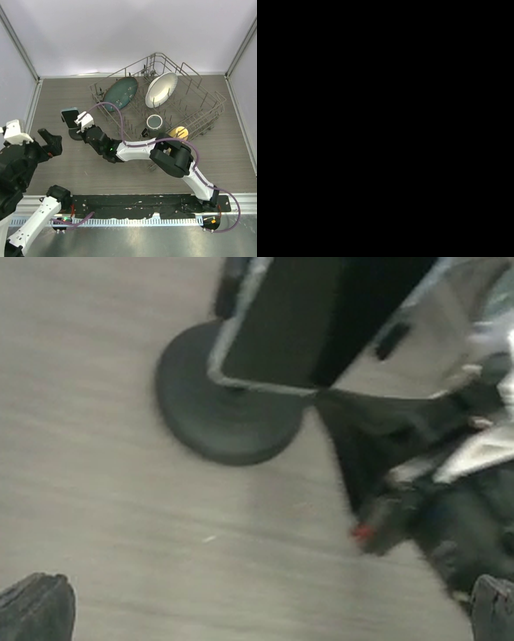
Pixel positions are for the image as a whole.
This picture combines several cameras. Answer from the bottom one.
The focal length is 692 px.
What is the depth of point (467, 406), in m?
0.270
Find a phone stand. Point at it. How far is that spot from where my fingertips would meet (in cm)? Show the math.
Where the fingertips would meet: at (272, 592), depth: about 14.9 cm
Phone stand: at (230, 419), depth: about 48.0 cm
Forward = object depth - fingertip depth = 48.0 - 14.9 = 33.1 cm
Right of the fingertips: about -3.6 cm
Down from the fingertips: about -8.0 cm
Straight-line distance = sqrt(forward^2 + right^2 + down^2) = sqrt(33.1^2 + (-3.6)^2 + (-8.0)^2) = 34.2 cm
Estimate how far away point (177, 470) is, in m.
0.476
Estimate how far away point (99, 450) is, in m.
0.465
